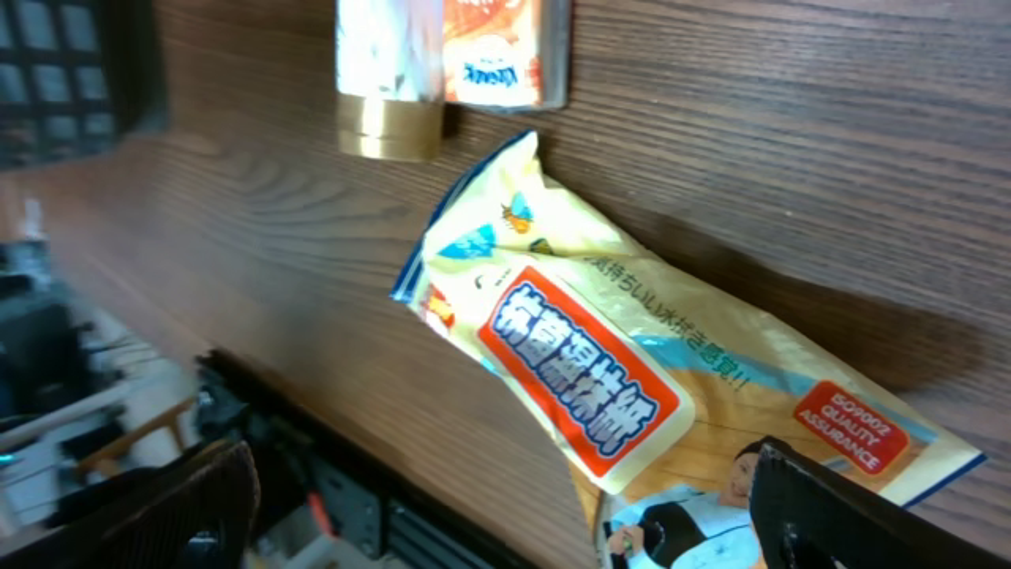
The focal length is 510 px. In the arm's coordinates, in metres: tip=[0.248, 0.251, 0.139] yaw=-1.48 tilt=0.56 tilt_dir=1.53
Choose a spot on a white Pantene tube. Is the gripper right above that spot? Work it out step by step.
White Pantene tube: at (390, 81)
Where the gripper would land: (679, 276)
Gap right in the picture ≈ -0.116 m
Gap up in the picture ≈ 0.070 m
Picture right, in the arm's axes = (cos(yaw), sin(yaw)) = (cos(-1.48), sin(-1.48)) = (0.091, -0.996)
Picture up, in the arm's axes = (-sin(yaw), cos(yaw)) = (0.996, 0.091)
Move = gap right × picture right + gap up × picture up = -0.116 × (0.091, -0.996) + 0.070 × (0.996, 0.091) = (0.059, 0.122) m
New position = tip + move = (0.248, 0.251) + (0.059, 0.122) = (0.307, 0.373) m
Distance to move = √(0.059² + 0.122²) = 0.136 m
Lined up (within 0.02 m)? 0.136 ≥ 0.02, so no
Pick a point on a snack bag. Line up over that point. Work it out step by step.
Snack bag: at (654, 370)
Where the gripper would land: (679, 276)
Gap right in the picture ≈ 0.001 m
Gap up in the picture ≈ -0.029 m
Picture right, in the arm's axes = (cos(yaw), sin(yaw)) = (cos(-1.48), sin(-1.48)) = (0.091, -0.996)
Picture up, in the arm's axes = (-sin(yaw), cos(yaw)) = (0.996, 0.091)
Move = gap right × picture right + gap up × picture up = 0.001 × (0.091, -0.996) + (-0.029) × (0.996, 0.091) = (-0.029, -0.004) m
New position = tip + move = (0.248, 0.251) + (-0.029, -0.004) = (0.219, 0.247) m
Distance to move = √((-0.029)² + (-0.004)²) = 0.029 m
Lined up before the move (within 0.02 m)? 0.029 ≥ 0.02, so no
